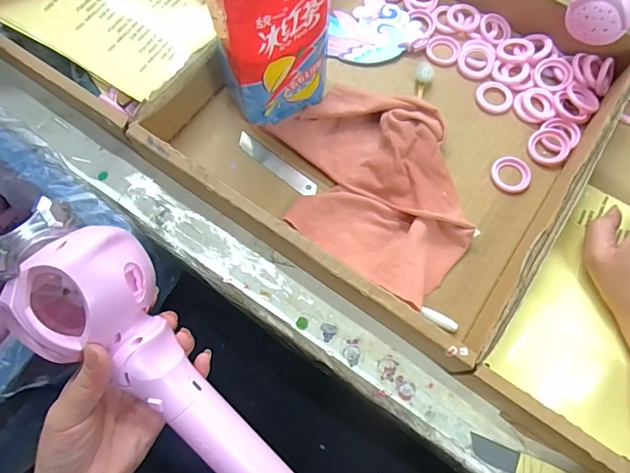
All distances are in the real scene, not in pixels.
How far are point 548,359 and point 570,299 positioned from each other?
0.06 meters

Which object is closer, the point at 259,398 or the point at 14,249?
the point at 14,249

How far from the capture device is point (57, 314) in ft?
0.89

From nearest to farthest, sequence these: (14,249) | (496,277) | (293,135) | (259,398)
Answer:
(14,249)
(496,277)
(293,135)
(259,398)

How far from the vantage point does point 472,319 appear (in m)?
0.37

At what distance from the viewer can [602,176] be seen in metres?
0.42

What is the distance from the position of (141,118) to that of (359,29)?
256 millimetres

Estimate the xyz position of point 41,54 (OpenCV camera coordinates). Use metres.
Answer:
(-0.268, -0.179, 0.427)

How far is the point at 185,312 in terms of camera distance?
0.52m

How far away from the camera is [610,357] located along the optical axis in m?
0.36

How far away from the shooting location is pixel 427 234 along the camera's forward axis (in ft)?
1.29

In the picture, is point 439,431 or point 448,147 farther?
point 448,147

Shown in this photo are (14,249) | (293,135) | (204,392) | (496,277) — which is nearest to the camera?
(14,249)

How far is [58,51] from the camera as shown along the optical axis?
41.5cm

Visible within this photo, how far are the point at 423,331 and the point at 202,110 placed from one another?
0.30 meters

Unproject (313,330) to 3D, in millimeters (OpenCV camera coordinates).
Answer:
(-1, 81, 377)

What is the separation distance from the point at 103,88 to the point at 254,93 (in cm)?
15.5

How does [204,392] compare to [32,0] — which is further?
[32,0]

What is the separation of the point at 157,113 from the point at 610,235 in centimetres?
40.9

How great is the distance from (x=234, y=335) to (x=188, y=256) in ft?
0.51

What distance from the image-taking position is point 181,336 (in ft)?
1.04

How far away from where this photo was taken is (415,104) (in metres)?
0.43

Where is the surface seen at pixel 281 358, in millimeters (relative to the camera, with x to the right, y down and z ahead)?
(-38, 139, 499)
